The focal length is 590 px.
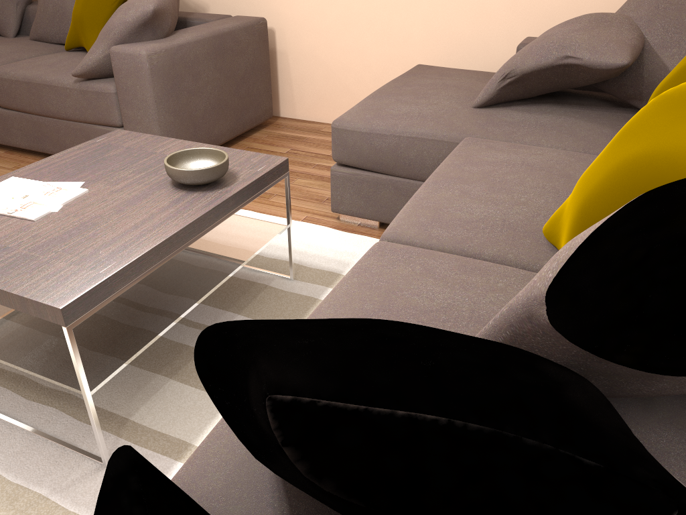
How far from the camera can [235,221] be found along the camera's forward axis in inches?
96.9

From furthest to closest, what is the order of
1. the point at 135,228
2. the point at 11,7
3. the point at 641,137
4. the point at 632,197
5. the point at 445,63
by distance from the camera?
the point at 11,7
the point at 445,63
the point at 135,228
the point at 641,137
the point at 632,197

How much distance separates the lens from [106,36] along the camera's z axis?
10.6ft

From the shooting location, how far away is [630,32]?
8.44 feet

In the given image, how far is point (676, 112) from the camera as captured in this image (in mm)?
1334

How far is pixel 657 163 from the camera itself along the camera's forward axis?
1200 mm

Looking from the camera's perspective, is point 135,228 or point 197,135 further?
point 197,135

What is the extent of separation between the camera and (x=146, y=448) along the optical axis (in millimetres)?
1760

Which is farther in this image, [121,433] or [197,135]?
[197,135]

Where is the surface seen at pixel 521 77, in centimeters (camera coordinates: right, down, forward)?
(78, -79, 261)

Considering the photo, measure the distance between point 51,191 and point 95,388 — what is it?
0.77 meters

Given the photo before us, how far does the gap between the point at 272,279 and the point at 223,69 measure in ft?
5.86

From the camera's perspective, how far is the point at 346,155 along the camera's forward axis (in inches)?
112

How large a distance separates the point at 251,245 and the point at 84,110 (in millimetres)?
1828

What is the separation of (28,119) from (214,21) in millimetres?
1335

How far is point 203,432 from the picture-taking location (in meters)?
1.82

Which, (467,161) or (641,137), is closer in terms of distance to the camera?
(641,137)

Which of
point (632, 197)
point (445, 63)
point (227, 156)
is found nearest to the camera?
point (632, 197)

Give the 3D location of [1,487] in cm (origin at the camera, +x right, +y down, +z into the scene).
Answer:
(-95, 64, 165)

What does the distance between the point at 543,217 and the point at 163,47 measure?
236 cm

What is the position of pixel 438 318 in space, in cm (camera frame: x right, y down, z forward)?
(22, 14, 136)

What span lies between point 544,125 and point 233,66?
211cm

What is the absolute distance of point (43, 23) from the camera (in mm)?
4243
